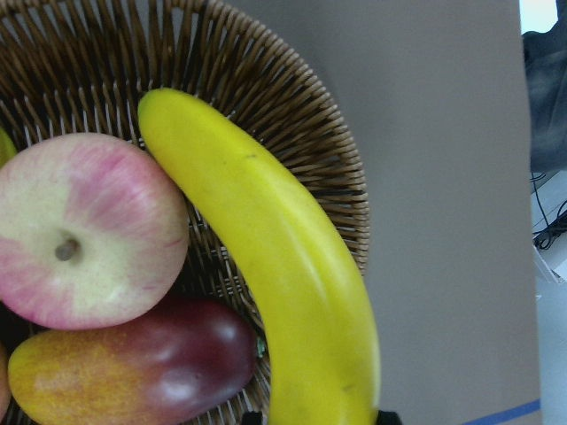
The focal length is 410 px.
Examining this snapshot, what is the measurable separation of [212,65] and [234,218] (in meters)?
0.095

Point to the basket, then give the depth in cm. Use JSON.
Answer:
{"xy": [292, 116], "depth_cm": 21.2}

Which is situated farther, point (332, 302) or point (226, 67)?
point (226, 67)

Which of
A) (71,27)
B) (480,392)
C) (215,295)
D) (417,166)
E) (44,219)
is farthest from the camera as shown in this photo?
(480,392)

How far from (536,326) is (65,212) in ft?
1.064

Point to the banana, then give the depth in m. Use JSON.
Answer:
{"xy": [283, 257], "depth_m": 0.139}

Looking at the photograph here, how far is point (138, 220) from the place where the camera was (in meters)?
0.165

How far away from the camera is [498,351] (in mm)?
305

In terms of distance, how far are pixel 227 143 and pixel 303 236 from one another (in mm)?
46

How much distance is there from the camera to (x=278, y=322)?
14.2 centimetres

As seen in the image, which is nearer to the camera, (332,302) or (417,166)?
(332,302)

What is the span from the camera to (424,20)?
0.798 feet

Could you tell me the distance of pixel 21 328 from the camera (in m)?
0.225

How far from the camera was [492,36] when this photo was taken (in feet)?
0.825

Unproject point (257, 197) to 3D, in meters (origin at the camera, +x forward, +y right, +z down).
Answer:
(0.143, -0.009, -0.005)

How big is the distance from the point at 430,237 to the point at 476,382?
125mm

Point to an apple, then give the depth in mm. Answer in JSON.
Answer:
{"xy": [89, 230], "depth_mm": 161}

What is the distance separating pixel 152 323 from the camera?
19.8 cm

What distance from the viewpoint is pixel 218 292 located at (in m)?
0.240

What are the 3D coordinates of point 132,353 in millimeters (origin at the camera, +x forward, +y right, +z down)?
(192, -71, 67)
